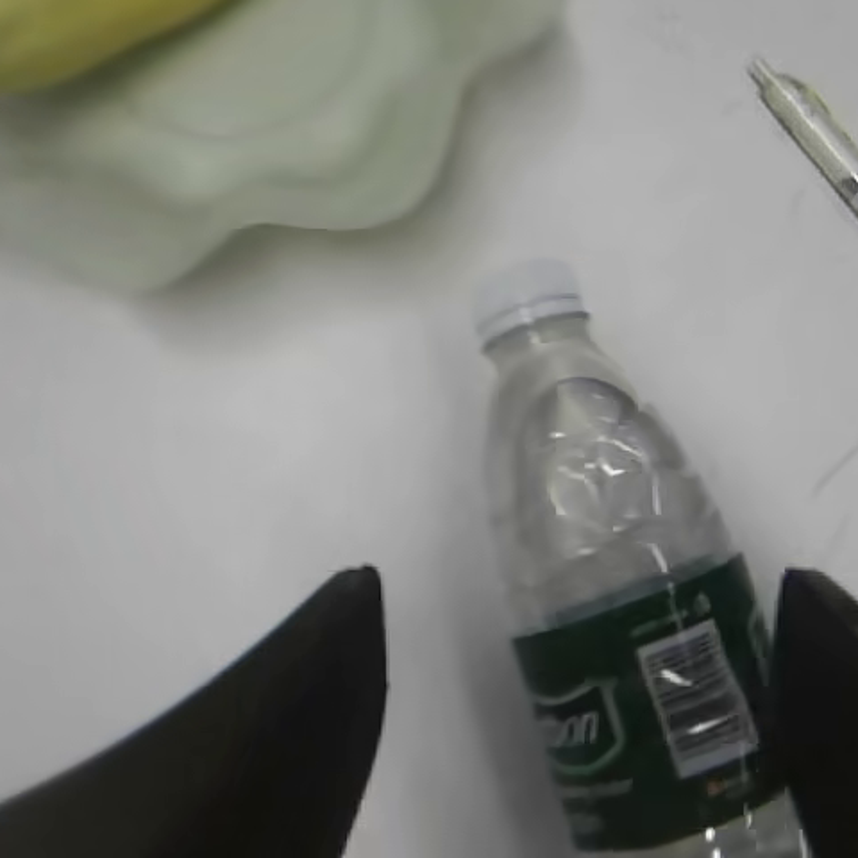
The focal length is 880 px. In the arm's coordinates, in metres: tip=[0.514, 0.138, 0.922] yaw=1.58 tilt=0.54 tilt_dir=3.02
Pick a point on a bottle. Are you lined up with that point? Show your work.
Bottle: pixel (637, 621)
Going straight down, the gripper lands at: (533, 588)
Error right in the image ≈ 0.024 m
Error up in the image ≈ -0.007 m
Image right, in the arm's axes = (cos(yaw), sin(yaw)) = (cos(1.58), sin(1.58)) = (-0.009, 1.000)
Image up, in the arm's axes = (-sin(yaw), cos(yaw)) = (-1.000, -0.009)
Move = error right × image right + error up × image up = 0.024 × (-0.009, 1.000) + (-0.007) × (-1.000, -0.009) = (0.007, 0.024) m
New position = tip + move = (0.514, 0.138) + (0.007, 0.024) = (0.521, 0.162) m
Length of the move = √(0.007² + 0.024²) = 0.025 m
Lined up (within 0.02 m)? 0.025 ≥ 0.02, so no
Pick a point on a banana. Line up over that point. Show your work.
Banana: pixel (42, 43)
Going straight down, the gripper lands at: (533, 588)
Error right in the image ≈ -0.141 m
Error up in the image ≈ 0.149 m
Image right, in the arm's axes = (cos(yaw), sin(yaw)) = (cos(1.58), sin(1.58)) = (-0.009, 1.000)
Image up, in the arm's axes = (-sin(yaw), cos(yaw)) = (-1.000, -0.009)
Move = error right × image right + error up × image up = -0.141 × (-0.009, 1.000) + 0.149 × (-1.000, -0.009) = (-0.148, -0.142) m
New position = tip + move = (0.514, 0.138) + (-0.148, -0.142) = (0.366, -0.004) m
Length of the move = √((-0.148)² + (-0.142)²) = 0.205 m
Lined up already (within 0.02 m)? 0.205 ≥ 0.02, so no
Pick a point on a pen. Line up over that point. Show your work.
Pen: pixel (796, 106)
Going straight down, the gripper lands at: (533, 588)
Error right in the image ≈ 0.089 m
Error up in the image ≈ 0.160 m
Image right, in the arm's axes = (cos(yaw), sin(yaw)) = (cos(1.58), sin(1.58)) = (-0.009, 1.000)
Image up, in the arm's axes = (-sin(yaw), cos(yaw)) = (-1.000, -0.009)
Move = error right × image right + error up × image up = 0.089 × (-0.009, 1.000) + 0.160 × (-1.000, -0.009) = (-0.161, 0.088) m
New position = tip + move = (0.514, 0.138) + (-0.161, 0.088) = (0.353, 0.226) m
Length of the move = √((-0.161)² + 0.088²) = 0.183 m
Lined up already (within 0.02 m)? 0.183 ≥ 0.02, so no
